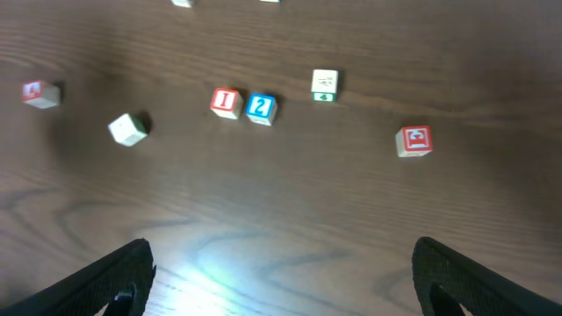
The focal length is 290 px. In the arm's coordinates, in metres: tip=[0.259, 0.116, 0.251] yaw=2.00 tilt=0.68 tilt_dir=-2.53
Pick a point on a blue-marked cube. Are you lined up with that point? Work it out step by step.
Blue-marked cube: at (260, 109)
Going straight down, the gripper lands at: (310, 236)
Gap right in the picture ≈ -0.058 m
Gap up in the picture ≈ 0.154 m
Picture right, in the arm's axes = (cos(yaw), sin(yaw)) = (cos(2.00), sin(2.00)) = (-0.416, 0.909)
Picture up, in the arm's axes = (-sin(yaw), cos(yaw)) = (-0.909, -0.416)
Move = gap right × picture right + gap up × picture up = -0.058 × (-0.416, 0.909) + 0.154 × (-0.909, -0.416) = (-0.116, -0.117) m
Target = tip + move = (0.259, 0.116) + (-0.116, -0.117) = (0.143, -0.001) m
Length of the move = √((-0.116)² + (-0.117)²) = 0.165 m
Lined up (within 0.02 m)? 0.165 ≥ 0.02, so no
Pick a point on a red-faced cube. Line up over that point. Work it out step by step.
Red-faced cube: at (226, 102)
Going straight down, the gripper lands at: (310, 236)
Gap right in the picture ≈ -0.102 m
Gap up in the picture ≈ 0.167 m
Picture right, in the arm's axes = (cos(yaw), sin(yaw)) = (cos(2.00), sin(2.00)) = (-0.416, 0.909)
Picture up, in the arm's axes = (-sin(yaw), cos(yaw)) = (-0.909, -0.416)
Move = gap right × picture right + gap up × picture up = -0.102 × (-0.416, 0.909) + 0.167 × (-0.909, -0.416) = (-0.109, -0.162) m
Target = tip + move = (0.259, 0.116) + (-0.109, -0.162) = (0.150, -0.046) m
Length of the move = √((-0.109)² + (-0.162)²) = 0.195 m
Already lined up (within 0.02 m)? 0.195 ≥ 0.02, so no
